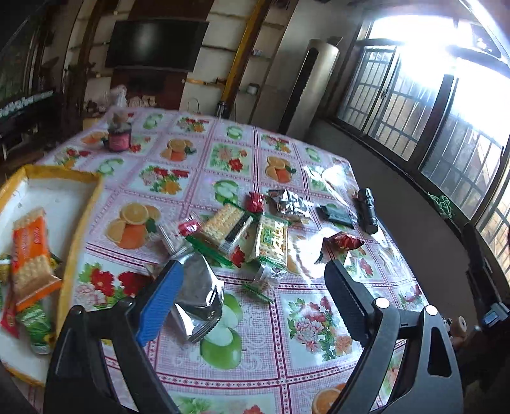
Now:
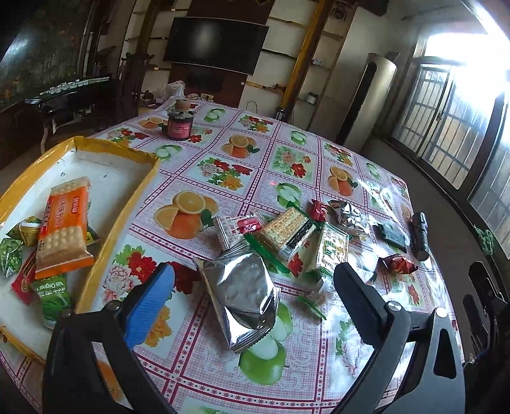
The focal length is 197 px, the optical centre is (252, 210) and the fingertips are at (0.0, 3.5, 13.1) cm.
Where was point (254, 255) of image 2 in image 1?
[196, 253]
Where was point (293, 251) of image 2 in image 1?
[232, 244]
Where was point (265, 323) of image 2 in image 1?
[214, 313]
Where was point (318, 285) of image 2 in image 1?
[259, 273]
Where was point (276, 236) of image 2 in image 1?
[214, 233]
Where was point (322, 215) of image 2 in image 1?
[259, 206]
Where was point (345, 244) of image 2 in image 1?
[284, 230]
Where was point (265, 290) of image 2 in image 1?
[210, 284]
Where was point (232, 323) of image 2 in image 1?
[185, 318]
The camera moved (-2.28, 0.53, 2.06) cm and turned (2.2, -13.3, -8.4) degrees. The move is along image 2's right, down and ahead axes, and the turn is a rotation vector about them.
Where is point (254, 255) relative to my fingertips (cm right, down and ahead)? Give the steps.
Match in image 1: (196, 253)
Lens distortion: too large to triangulate
Depth by eye ≈ 19.2 cm
Right of the camera = (x − centre x) × depth / focal length = (254 − 252) × 19.2 / 197 = 0.2 cm
Down from the camera = (y − centre y) × depth / focal length = (255 − 210) × 19.2 / 197 = 4.4 cm
Offset = (right, down, depth) − fingertips = (0.2, 4.4, 19.2) − (0.0, 3.5, 13.1) = (0.2, 0.9, 6.1) cm
Between the fingers? no
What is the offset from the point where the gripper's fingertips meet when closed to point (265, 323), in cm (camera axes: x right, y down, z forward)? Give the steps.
Match in image 1: (214, 313)
Lens distortion: too large to triangulate
Depth by eye ≈ 14.5 cm
Right of the camera ≈ 1.1 cm
Down from the camera ≈ 9.5 cm
Offset = (right, down, depth) − fingertips = (1.1, 9.5, 14.5) − (0.0, 3.5, 13.1) = (1.1, 6.0, 1.4) cm
Between the fingers? no
